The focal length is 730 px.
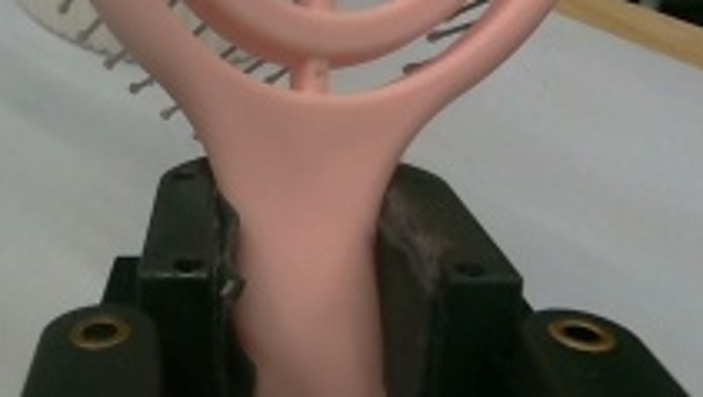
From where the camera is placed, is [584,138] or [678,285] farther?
[584,138]

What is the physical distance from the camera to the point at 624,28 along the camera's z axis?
450mm

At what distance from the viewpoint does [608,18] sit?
1.498 ft

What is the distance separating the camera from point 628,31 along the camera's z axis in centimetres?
44.5

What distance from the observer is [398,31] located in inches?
3.27

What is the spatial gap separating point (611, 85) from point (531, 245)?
0.421 feet

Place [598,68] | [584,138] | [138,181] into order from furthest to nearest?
[598,68] → [584,138] → [138,181]

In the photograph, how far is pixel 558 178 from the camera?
0.290 metres

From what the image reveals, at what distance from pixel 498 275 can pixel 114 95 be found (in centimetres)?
23.5

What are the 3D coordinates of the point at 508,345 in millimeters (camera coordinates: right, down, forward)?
(15, 15, 77)

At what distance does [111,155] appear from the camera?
0.251 m

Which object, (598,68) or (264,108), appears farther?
(598,68)

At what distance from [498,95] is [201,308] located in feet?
0.899

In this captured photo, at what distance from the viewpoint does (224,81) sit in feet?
0.262

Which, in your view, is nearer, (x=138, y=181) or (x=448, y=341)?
(x=448, y=341)

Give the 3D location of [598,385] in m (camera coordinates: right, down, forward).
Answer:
(0.021, 0.016, 0.068)

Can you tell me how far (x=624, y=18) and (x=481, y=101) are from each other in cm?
18.6

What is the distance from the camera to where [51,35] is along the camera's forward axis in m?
0.303

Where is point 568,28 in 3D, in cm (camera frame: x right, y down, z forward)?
(10.7, -8.7, 39.1)

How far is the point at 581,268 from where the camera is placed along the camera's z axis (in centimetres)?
25.4

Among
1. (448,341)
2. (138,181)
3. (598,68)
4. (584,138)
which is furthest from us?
(598,68)

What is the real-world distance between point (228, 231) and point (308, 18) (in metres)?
0.026

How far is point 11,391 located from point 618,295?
186 mm
